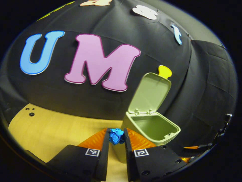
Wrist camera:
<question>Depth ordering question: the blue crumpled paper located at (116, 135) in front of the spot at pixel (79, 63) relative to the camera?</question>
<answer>Yep</answer>
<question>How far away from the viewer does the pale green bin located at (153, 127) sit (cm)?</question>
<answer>38.3cm</answer>
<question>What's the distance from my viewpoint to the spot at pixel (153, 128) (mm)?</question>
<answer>383mm</answer>
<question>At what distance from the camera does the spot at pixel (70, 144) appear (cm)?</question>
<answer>27.7cm</answer>
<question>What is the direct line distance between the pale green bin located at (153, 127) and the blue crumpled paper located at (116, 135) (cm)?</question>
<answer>36.3cm</answer>
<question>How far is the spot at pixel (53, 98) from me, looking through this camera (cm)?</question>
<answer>38.1cm</answer>
